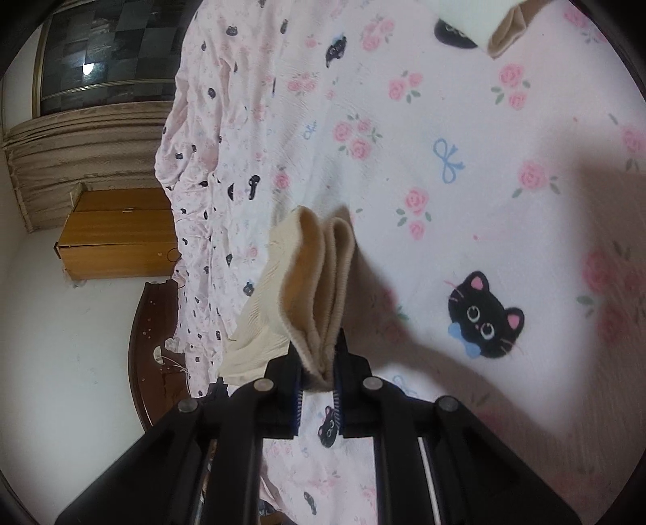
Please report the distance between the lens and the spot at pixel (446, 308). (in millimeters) I'd estimate 81 millimeters.
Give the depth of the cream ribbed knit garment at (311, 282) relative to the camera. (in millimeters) Its depth is about 116 millimeters.
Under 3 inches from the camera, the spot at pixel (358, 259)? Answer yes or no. No.
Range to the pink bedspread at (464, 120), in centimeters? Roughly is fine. It's roughly 6 centimeters from the lens.
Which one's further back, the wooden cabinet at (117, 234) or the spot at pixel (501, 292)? The wooden cabinet at (117, 234) is farther.
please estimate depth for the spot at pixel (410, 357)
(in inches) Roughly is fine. Roughly 4 inches from the viewpoint.
